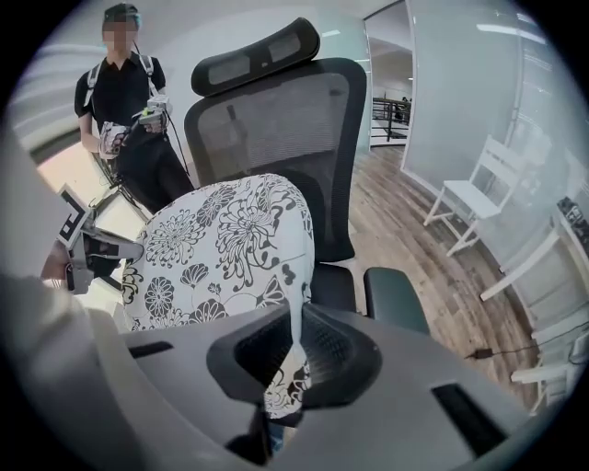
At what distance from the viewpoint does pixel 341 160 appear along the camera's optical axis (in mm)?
278

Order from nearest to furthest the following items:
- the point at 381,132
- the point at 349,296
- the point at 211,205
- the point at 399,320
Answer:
the point at 399,320
the point at 211,205
the point at 349,296
the point at 381,132

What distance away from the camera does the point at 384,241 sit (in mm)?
949

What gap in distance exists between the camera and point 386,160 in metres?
1.841

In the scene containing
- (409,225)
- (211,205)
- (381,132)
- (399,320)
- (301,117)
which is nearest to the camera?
(399,320)

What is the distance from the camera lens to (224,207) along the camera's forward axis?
20.7 centimetres

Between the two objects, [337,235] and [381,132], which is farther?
[381,132]

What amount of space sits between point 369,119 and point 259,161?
260.7 cm

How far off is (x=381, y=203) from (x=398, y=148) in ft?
7.166

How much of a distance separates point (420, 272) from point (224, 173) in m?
1.173

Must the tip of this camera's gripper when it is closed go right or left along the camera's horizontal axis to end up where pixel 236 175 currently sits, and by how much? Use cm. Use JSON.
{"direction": "left", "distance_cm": 15.6}

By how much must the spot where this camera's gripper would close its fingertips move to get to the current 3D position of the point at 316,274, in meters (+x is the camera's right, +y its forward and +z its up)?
(0.068, 0.313, -0.066)

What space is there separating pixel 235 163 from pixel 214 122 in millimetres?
141

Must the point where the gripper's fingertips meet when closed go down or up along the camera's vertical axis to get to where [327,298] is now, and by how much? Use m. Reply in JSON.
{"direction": "down", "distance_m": 0.117}

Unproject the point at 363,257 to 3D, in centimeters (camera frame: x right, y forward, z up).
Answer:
(46.8, 90.4, -14.5)

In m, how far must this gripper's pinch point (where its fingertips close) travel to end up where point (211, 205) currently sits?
0.211

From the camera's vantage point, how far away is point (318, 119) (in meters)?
0.249

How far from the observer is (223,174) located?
35.1cm

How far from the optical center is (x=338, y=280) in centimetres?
39.0

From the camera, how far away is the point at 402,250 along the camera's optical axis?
86.4cm

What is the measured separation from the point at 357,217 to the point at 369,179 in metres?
0.738

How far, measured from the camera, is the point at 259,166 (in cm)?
32.6

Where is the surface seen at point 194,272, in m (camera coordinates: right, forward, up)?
(-0.148, 0.172, -0.053)

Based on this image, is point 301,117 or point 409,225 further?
point 409,225

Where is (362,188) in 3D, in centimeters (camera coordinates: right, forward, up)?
(73.7, 143.3, 54.1)

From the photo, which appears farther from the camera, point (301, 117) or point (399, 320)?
point (301, 117)

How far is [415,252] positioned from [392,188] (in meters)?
0.881
